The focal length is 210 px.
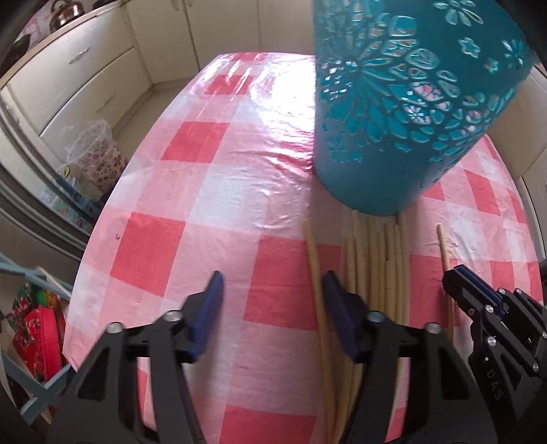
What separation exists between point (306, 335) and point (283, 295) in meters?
0.027

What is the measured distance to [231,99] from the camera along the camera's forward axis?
0.658 feet

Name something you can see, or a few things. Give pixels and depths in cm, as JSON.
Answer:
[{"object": "teal cut-out plastic holder", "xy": [392, 113], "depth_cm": 6.2}, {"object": "pink-and-white checked plastic tablecloth", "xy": [218, 191], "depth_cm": 15.0}]

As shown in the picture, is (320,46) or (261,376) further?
(261,376)

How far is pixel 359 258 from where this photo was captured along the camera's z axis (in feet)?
0.410

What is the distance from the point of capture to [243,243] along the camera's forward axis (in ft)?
0.433

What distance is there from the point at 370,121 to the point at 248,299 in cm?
11.1

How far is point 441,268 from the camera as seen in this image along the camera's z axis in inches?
4.60

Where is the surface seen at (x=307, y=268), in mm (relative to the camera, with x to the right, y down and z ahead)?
(21, 28, 124)

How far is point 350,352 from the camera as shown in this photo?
6.6cm

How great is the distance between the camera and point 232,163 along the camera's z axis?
16.1 cm

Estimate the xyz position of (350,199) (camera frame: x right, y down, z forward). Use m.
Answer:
(0.051, -0.015, 0.131)

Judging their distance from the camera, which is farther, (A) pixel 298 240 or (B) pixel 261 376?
(A) pixel 298 240

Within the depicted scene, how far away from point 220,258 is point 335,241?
0.074 meters

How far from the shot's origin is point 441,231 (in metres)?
0.130

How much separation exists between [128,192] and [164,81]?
1308 millimetres

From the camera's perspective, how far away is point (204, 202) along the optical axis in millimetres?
146

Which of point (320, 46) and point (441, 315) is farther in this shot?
point (441, 315)
